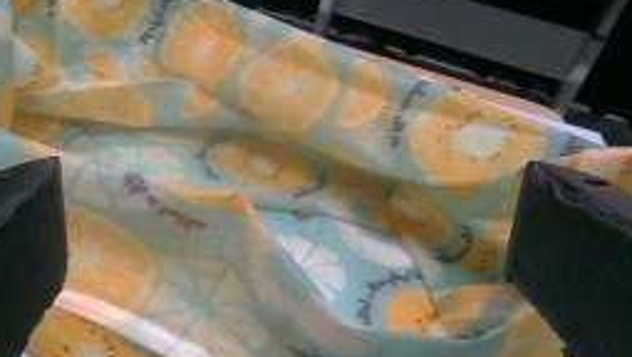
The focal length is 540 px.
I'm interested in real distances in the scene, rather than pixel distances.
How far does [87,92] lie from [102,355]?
0.146 meters

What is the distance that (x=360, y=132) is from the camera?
0.235m

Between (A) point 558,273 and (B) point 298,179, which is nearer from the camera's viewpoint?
(A) point 558,273

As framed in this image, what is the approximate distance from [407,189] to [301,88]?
0.065 metres

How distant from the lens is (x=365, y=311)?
0.224 m

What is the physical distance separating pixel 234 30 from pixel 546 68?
1.600 metres

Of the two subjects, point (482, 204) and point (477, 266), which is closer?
point (482, 204)

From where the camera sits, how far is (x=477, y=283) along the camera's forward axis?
24.2 cm

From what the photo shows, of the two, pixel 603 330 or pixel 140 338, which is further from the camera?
pixel 140 338

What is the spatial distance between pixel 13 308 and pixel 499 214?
185 millimetres

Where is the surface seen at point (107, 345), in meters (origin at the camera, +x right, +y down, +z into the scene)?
(-0.063, 0.051, 0.156)

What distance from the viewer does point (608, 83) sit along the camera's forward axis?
2.016 metres

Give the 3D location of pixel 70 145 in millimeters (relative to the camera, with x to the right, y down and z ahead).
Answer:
(-121, -16, 252)

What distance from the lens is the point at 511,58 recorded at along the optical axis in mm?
1687

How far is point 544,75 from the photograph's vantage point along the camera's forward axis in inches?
67.08

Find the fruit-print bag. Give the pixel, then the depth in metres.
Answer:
[266, 152], 0.277 metres

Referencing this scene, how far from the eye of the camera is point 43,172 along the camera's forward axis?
8.2 cm

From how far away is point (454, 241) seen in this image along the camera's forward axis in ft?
0.816
